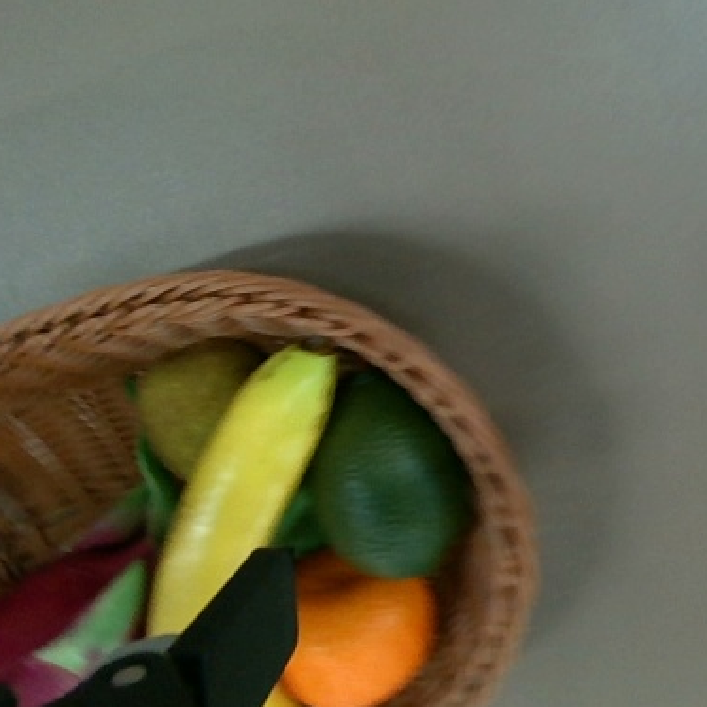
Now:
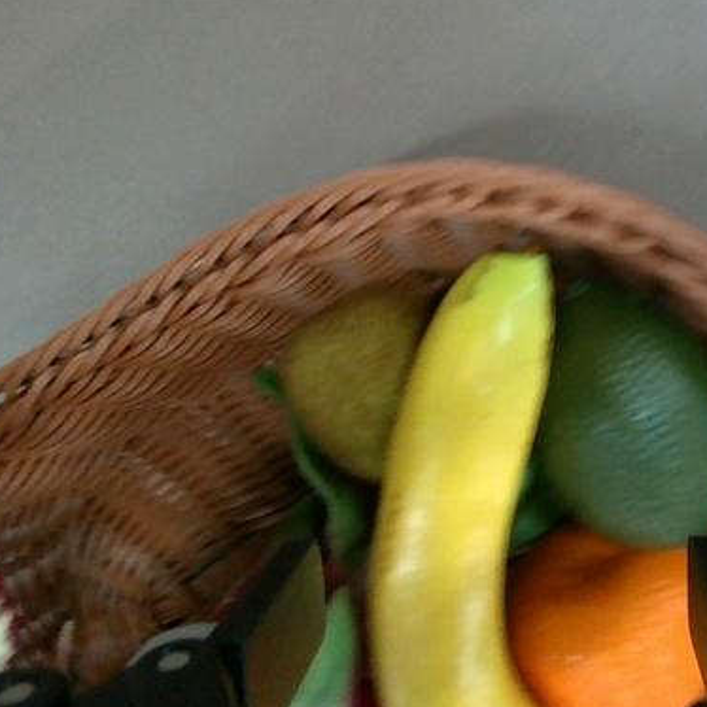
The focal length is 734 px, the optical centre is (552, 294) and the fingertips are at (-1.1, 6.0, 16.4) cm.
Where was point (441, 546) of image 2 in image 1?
[212, 546]
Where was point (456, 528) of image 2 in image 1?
[226, 535]
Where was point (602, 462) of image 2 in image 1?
[345, 509]
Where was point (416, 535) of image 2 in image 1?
[195, 535]
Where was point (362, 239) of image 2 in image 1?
[211, 315]
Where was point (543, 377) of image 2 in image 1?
[313, 441]
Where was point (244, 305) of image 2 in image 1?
[119, 338]
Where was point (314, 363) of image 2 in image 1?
[159, 393]
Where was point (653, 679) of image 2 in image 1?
[355, 670]
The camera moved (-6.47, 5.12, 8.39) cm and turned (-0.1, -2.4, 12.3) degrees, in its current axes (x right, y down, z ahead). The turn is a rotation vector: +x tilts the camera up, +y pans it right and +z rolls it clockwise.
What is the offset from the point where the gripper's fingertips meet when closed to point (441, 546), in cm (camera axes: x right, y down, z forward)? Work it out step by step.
Match in image 1: (212, 546)
Lens distortion: small
Corrected for the turn = (212, 546) rotated by (0.1, 2.4, -12.3) degrees = (308, 603)
Parallax in x = 308 - 441 = -133 px
Pixels from centre = 308 - 552 = -244 px
Depth = (focal length × move right - pixels from centre × move ahead) / parallax = (734 × (-6.47) - (-244) × 8.39) / (-133) = (-4748.98 - (-2047.16)) / (-133) = -2701.82 / (-133) = 20.3 cm
Right of the camera = (x - centre x) × depth / focal length = (441 - 552) × 20.3 / 734 = -3.1 cm
Down from the camera = (y - centre y) × depth / focal length = (546 - 294) × 20.3 / 734 = 7.0 cm
Offset = (right, down, depth) - fingertips = (-3.1, 7.0, 20.3) - (-1.1, 6.0, 16.4) = (-2.0, 1.0, 3.9) cm
Between the fingers? no
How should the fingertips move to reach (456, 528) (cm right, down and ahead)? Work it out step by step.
Match in image 1: (226, 535)
Lens distortion: small
Corrected for the turn = (226, 535) rotated by (0.1, 2.4, -12.3) degrees = (319, 589)
Parallax in x = 319 - 456 = -137 px
Pixels from centre = 319 - 552 = -233 px
Depth = (focal length × move right - pixels from centre × move ahead) / parallax = (734 × (-6.47) - (-233) × 8.39) / (-137) = (-4748.98 - (-1954.87)) / (-137) = -2794.11 / (-137) = 20.4 cm
Right of the camera = (x - centre x) × depth / focal length = (456 - 552) × 20.4 / 734 = -2.7 cm
Down from the camera = (y - centre y) × depth / focal length = (528 - 294) × 20.4 / 734 = 6.5 cm
Offset = (right, down, depth) - fingertips = (-2.7, 6.5, 20.4) - (-1.1, 6.0, 16.4) = (-1.6, 0.5, 4.0) cm
Between the fingers? no
